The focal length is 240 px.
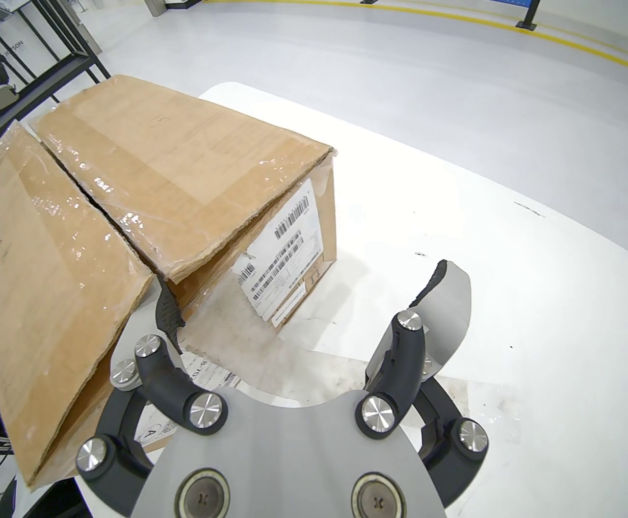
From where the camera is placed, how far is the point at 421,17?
1.877 meters

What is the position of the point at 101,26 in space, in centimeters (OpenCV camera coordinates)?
(-308.4, -344.6, 322.2)

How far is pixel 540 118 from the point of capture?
1202mm

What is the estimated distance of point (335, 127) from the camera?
0.397m

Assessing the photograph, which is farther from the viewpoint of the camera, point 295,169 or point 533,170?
point 533,170

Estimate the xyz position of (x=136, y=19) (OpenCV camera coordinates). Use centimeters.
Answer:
(-260.8, -365.3, 337.4)

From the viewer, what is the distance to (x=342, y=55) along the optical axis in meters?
1.812

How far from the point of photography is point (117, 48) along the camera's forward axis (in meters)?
2.890

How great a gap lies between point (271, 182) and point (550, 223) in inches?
13.27

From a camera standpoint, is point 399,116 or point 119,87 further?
point 399,116

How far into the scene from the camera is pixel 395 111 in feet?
4.712

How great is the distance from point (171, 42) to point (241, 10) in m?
0.933

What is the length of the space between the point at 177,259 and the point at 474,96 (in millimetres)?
1945

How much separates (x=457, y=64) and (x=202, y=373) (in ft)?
7.463

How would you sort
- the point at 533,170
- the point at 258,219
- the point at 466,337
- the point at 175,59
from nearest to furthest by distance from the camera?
the point at 258,219 → the point at 466,337 → the point at 533,170 → the point at 175,59

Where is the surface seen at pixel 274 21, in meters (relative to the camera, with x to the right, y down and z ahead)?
(-0.291, -2.403, 2.335)

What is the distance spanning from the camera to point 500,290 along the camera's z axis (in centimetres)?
23.6

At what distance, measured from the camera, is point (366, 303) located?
0.256 metres

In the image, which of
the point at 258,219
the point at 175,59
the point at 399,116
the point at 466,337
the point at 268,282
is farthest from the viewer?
the point at 175,59

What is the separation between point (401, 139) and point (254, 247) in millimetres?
1480

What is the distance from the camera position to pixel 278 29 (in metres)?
2.224

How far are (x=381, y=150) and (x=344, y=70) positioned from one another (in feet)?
6.016

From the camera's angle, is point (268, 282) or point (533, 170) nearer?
point (268, 282)
